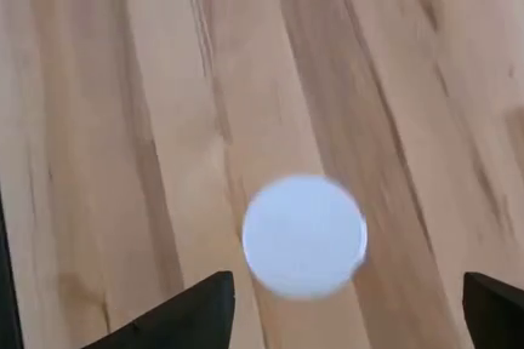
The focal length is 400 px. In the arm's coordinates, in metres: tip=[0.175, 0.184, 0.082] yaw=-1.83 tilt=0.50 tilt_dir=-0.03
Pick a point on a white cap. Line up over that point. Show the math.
White cap: at (303, 222)
Spot straight below the gripper: (361, 278)
Offset right in the picture ≈ -0.019 m
Offset up in the picture ≈ 0.022 m
Picture right, in the arm's axes = (cos(yaw), sin(yaw)) = (cos(-1.83), sin(-1.83)) = (-0.256, -0.967)
Picture up, in the arm's axes = (-sin(yaw), cos(yaw)) = (0.967, -0.256)
Move = offset right * picture right + offset up * picture up = -0.019 * (-0.256, -0.967) + 0.022 * (0.967, -0.256) = (0.026, 0.013) m
Target = tip + move = (0.175, 0.184) + (0.026, 0.013) = (0.201, 0.197) m
Length of the move = sqrt(0.026^2 + 0.013^2) = 0.029 m
Lined up to begin with (within 0.02 m)? 0.029 >= 0.02, so no
